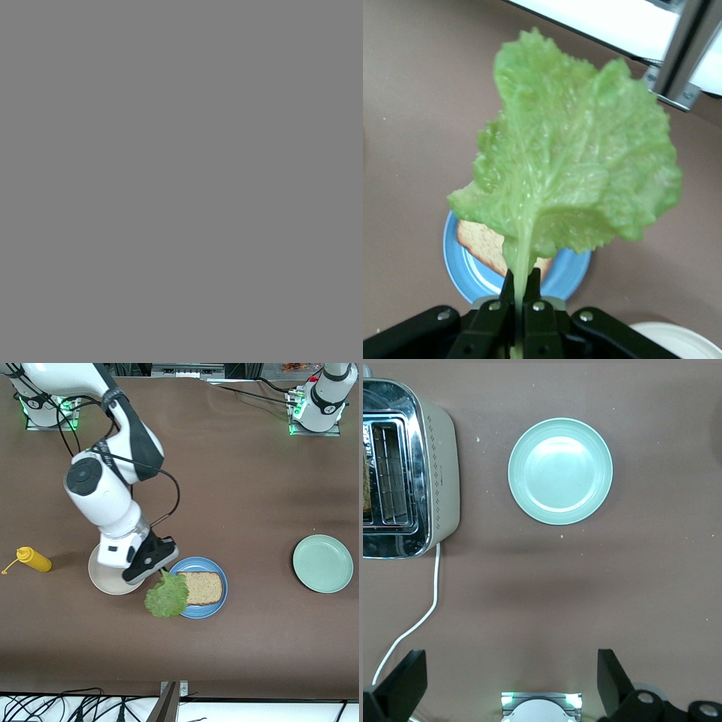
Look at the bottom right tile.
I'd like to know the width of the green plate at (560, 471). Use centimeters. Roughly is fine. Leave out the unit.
20
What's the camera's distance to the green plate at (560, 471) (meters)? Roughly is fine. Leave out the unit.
0.57
